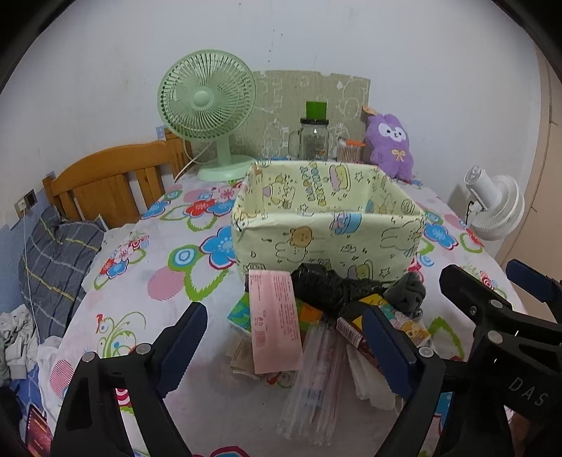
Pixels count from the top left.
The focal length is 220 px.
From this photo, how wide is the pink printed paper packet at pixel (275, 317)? 4.0 cm, roughly.
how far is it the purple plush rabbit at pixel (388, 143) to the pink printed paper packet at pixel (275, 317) I get 55.8 cm.
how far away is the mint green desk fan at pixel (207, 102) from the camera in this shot I'd estimate 34.6 cm.
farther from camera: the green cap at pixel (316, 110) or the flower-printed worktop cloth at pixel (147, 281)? It's the green cap.
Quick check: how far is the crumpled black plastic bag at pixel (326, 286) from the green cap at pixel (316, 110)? That's roughly 44.7 cm.
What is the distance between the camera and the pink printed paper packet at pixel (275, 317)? About 17.4 cm.
